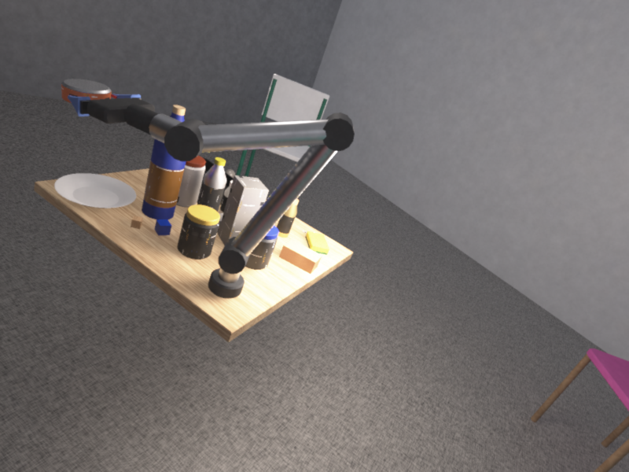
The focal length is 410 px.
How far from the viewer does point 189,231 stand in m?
1.002

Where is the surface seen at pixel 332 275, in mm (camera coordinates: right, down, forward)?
(112, 240, 2474)

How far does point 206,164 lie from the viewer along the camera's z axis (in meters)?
1.548

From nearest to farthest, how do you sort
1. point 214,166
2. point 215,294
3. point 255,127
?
1. point 255,127
2. point 215,294
3. point 214,166

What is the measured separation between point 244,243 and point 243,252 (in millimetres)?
25

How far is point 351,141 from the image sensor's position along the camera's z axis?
30.66 inches

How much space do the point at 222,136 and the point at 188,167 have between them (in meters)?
0.515

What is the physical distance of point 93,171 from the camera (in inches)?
100.08

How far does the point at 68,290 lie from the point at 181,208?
76.6 centimetres

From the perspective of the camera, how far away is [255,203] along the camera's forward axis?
1103 mm

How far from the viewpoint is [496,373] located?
219.0 cm

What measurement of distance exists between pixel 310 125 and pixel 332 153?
0.240 feet

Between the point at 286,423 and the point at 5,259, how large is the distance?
51.38 inches

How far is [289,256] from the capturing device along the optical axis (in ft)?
3.880

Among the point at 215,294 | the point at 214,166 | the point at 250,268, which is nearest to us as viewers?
the point at 215,294

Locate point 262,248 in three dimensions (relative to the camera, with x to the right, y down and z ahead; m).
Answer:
(-0.136, 0.034, 1.062)

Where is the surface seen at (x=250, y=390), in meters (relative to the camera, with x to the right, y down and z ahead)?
(-0.240, 0.578, 1.531)

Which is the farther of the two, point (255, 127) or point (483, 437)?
point (483, 437)

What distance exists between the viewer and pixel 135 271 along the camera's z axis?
1879 mm

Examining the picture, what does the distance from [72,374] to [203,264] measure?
704mm

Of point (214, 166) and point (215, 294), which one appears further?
point (214, 166)

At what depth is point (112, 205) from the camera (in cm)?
111.4

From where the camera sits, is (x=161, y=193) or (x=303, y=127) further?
(x=161, y=193)
